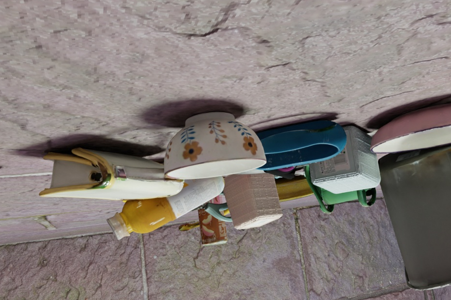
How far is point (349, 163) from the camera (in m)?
0.652
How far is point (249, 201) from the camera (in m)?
0.889
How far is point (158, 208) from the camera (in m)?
0.687
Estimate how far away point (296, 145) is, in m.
0.566
